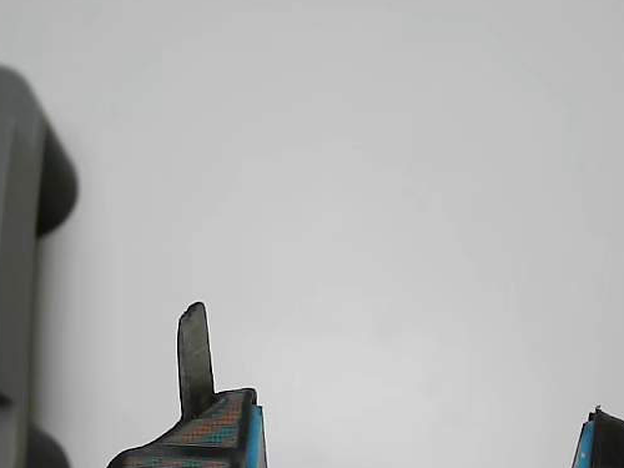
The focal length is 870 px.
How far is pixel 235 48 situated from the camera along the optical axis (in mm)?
348

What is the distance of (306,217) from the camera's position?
31.1 centimetres

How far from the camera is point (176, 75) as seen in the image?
344mm

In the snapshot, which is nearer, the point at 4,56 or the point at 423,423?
the point at 423,423

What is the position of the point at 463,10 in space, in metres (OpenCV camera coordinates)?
(0.064, -0.095, 0.350)

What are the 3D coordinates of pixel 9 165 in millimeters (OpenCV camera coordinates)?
(-94, -22, 249)

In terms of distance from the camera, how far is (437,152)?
320 mm

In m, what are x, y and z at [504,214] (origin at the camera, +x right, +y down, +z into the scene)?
(0.070, -0.007, 0.307)

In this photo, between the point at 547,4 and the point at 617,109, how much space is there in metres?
0.059

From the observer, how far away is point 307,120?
1.081 feet

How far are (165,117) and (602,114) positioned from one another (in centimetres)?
17.3

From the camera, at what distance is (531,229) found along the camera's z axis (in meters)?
0.303

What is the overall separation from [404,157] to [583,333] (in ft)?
0.305

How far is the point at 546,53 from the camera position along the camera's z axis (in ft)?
1.107

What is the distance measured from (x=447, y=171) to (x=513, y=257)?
0.041m

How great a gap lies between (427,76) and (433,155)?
37mm

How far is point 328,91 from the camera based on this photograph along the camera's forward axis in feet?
1.099

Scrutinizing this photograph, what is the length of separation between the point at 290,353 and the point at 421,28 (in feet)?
0.485

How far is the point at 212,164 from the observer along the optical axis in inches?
12.76
